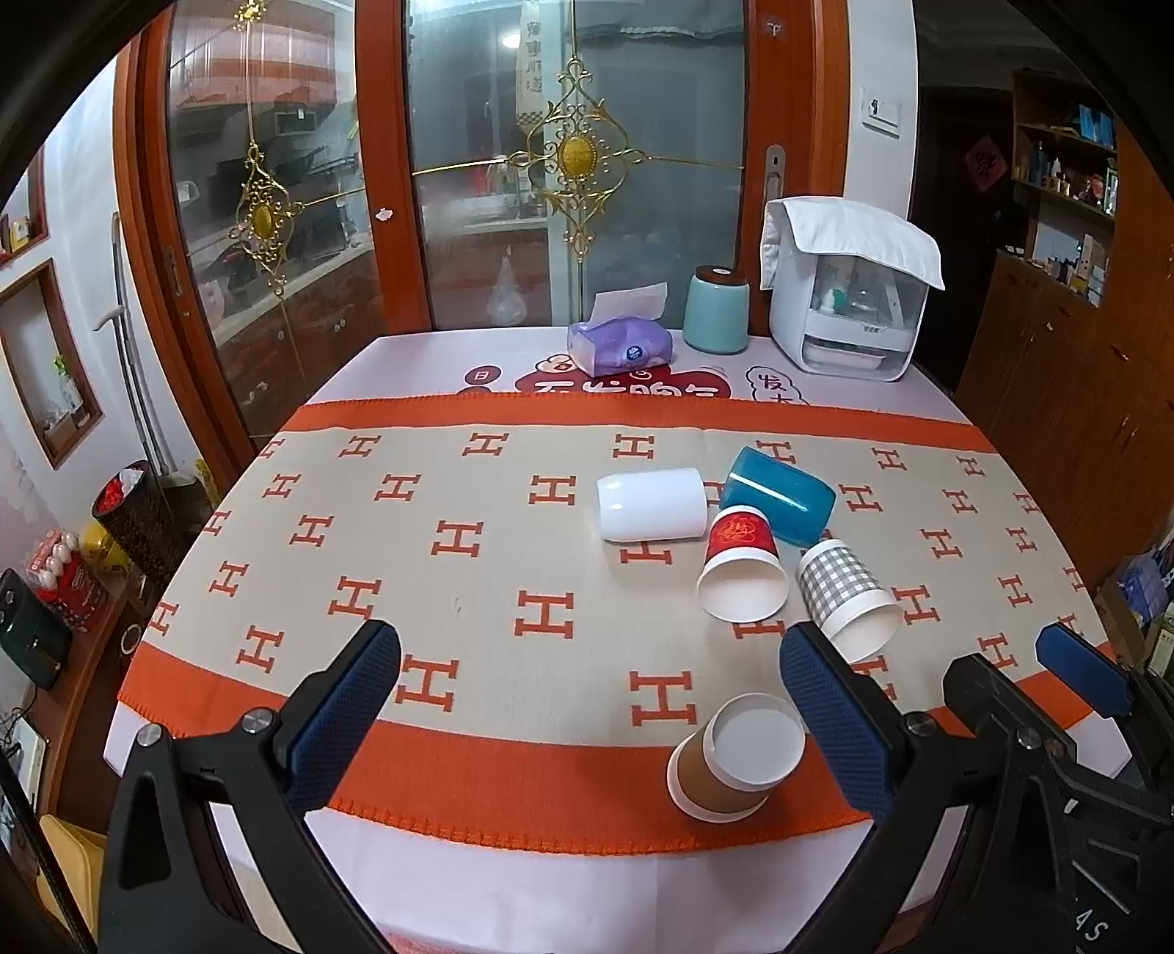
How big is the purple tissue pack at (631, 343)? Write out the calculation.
Real span ≈ 15.8 cm
Edge pixels: (568, 353), (672, 337)
Span in pixels = √((672 − 568)² + (353 − 337)²) = 105 px
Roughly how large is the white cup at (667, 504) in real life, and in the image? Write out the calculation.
Real span ≈ 9.1 cm
Edge pixels: (600, 509), (707, 502)
Span in pixels = √((707 − 600)² + (509 − 502)²) = 107 px
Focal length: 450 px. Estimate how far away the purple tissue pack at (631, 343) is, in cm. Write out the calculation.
Distance from the camera = focal length × real span ÷ span in pixels = 450 × 15.8 ÷ 105 = 67.7 cm
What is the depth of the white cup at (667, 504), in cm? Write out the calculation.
Distance from the camera = focal length × real span ÷ span in pixels = 450 × 9.1 ÷ 107 = 38.3 cm
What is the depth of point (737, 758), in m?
0.190
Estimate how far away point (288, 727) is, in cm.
6.3
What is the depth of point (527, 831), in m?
0.225
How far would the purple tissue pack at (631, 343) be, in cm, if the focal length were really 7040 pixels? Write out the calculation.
Distance from the camera = focal length × real span ÷ span in pixels = 7040 × 15.8 ÷ 105 = 1059.4 cm
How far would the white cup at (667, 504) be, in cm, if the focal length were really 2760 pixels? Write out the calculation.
Distance from the camera = focal length × real span ÷ span in pixels = 2760 × 9.1 ÷ 107 = 234.7 cm
